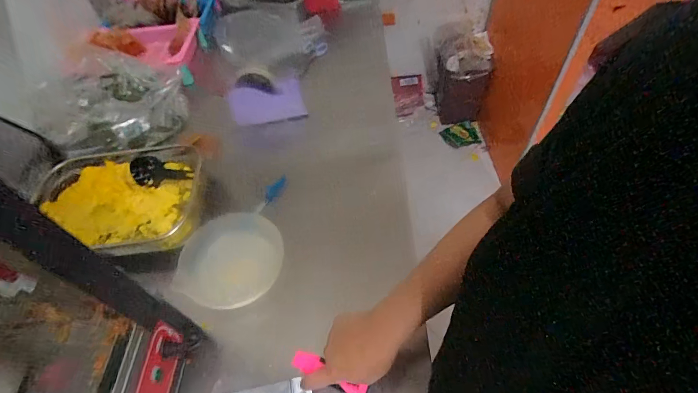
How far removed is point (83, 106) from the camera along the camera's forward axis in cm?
56.7

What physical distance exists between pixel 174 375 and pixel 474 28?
1373 millimetres

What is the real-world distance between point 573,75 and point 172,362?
1164 mm

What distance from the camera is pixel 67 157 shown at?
23.42 inches

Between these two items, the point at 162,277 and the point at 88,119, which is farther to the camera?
the point at 88,119

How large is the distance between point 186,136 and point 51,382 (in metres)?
0.389

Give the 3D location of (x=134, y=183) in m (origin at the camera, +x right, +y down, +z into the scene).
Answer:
(-0.381, -0.023, 0.629)

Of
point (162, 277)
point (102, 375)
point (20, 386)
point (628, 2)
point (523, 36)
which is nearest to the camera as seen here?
point (20, 386)

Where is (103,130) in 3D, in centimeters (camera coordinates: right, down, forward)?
(-40.7, -11.0, 58.8)

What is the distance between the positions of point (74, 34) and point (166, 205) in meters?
0.291

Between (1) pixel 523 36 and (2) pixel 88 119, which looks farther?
(1) pixel 523 36

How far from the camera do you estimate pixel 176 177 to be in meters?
0.636

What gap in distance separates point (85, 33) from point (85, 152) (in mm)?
197

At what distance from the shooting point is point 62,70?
538 mm

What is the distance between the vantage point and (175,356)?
1.533ft

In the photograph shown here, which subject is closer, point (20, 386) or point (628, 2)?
point (20, 386)

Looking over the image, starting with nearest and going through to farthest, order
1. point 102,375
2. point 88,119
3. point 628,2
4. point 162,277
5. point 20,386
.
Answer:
point 20,386 → point 102,375 → point 162,277 → point 88,119 → point 628,2

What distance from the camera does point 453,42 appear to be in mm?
1306

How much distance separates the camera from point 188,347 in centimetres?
48.0

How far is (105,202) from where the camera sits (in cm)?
62.5

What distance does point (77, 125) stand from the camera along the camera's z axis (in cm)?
58.0

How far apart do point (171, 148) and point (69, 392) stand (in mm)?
390

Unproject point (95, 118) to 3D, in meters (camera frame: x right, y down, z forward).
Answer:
(-0.413, -0.126, 0.578)
